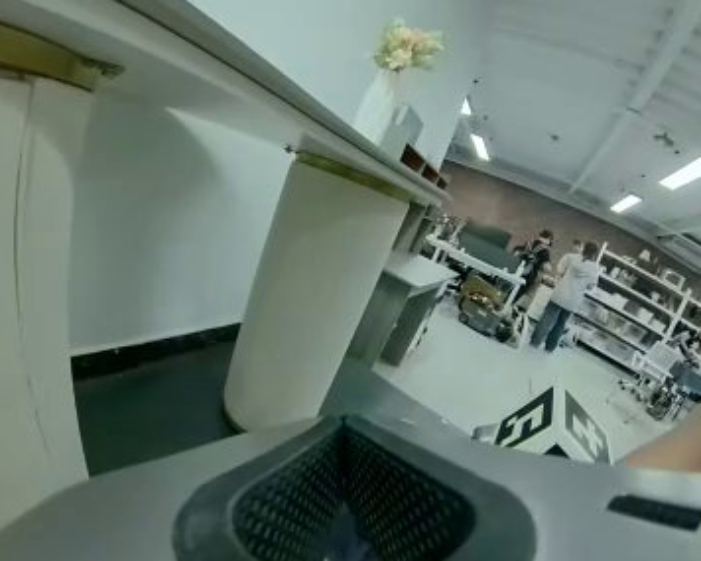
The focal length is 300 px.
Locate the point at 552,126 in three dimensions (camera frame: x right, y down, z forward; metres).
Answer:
(2.831, -2.136, 3.450)

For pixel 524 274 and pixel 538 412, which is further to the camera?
pixel 524 274

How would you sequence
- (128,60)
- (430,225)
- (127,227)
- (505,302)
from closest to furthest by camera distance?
(128,60)
(127,227)
(430,225)
(505,302)

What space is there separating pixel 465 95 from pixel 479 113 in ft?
9.38

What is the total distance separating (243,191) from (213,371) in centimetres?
60.0

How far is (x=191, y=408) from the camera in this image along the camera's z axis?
2.489 feet

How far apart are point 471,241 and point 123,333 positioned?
12.877ft

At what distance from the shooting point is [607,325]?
16.120 ft

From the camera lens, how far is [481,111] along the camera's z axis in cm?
405.3

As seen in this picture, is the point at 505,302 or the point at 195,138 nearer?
the point at 195,138

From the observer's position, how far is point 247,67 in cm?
15.8

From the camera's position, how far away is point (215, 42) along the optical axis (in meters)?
0.13

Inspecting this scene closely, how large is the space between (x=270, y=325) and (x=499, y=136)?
5658mm

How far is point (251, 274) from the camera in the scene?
3.407ft

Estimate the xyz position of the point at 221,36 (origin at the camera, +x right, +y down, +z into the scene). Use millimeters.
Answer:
(-67, -130, 123)

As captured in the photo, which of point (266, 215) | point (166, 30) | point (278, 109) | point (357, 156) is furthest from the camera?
point (266, 215)

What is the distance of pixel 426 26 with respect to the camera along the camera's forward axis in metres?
1.16

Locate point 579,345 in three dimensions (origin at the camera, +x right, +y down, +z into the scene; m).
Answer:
(4.511, 1.280, 4.996)

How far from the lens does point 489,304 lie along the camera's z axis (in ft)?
11.59

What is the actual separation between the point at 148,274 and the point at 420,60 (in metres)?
0.84

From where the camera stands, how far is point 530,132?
3.96 m

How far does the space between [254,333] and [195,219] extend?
0.37 m

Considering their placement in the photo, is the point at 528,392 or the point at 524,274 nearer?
the point at 528,392
